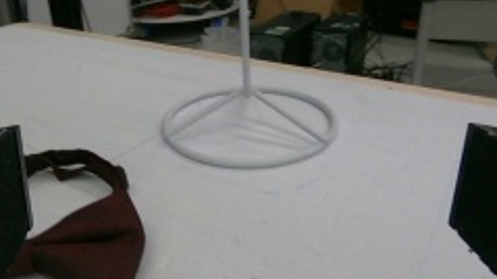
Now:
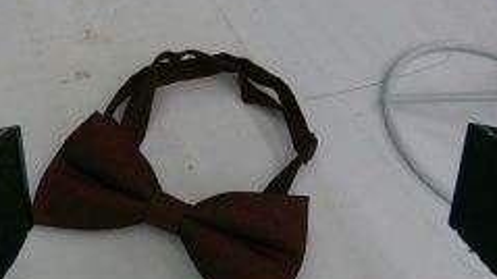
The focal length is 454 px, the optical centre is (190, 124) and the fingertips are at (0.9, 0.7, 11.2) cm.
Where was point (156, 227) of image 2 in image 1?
[16, 277]
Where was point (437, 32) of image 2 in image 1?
[184, 94]
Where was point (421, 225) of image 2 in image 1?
[228, 188]
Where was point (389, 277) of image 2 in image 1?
[220, 222]
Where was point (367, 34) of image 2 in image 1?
[137, 113]
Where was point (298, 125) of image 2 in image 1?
[105, 168]
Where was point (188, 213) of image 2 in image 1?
[36, 243]
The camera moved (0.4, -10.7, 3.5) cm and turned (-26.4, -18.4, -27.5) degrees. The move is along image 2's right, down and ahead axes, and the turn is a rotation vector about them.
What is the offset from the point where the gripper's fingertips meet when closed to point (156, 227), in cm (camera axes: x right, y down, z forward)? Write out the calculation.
Same point in image 1: (16, 277)
Lens distortion: small
Corrected for the turn = (16, 277) rotated by (26.4, 18.4, 27.5) degrees = (170, 9)
Disparity in y = 9 - 227 = -218 px
Pixels from centre = 9 - 124 = -115 px
Depth = (focal length * move down - pixels from centre * move ahead) / disparity = (454 * (-10.7) - (-115) * 3.5) / (-218) = (-4857.8 - (-402.5)) / (-218) = -4455.3 / (-218) = 20.4 cm
Right of the camera = (x - centre x) * depth / focal length = (156 - 190) * 20.4 / 454 = -1.5 cm
Down from the camera = (y - centre y) * depth / focal length = (227 - 124) * 20.4 / 454 = 4.6 cm
From the fingertips = (right, down, depth) - fingertips = (-1.5, 4.6, 20.4) - (0.9, 0.7, 11.2) = (-2.4, 3.9, 9.2) cm
Would closing now pinch that exact spot? no
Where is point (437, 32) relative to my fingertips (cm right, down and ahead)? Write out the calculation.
Same point in image 1: (184, 94)
Lens distortion: small
Corrected for the turn = (184, 94) rotated by (26.4, 18.4, 27.5) degrees = (418, -101)
Disparity in y = -101 - 32 = -133 px
Pixels from centre = -101 - 124 = -225 px
Depth = (focal length * move down - pixels from centre * move ahead) / disparity = (454 * (-10.7) - (-225) * 3.5) / (-133) = (-4857.8 - (-787.5)) / (-133) = -4070.3 / (-133) = 30.6 cm
Right of the camera: about 16.8 cm
Down from the camera: about -6.3 cm
From the fingertips = (right, down, depth) - fingertips = (16.8, -6.3, 30.6) - (0.9, 0.7, 11.2) = (15.9, -7.0, 19.4) cm
Would closing now pinch that exact spot? no
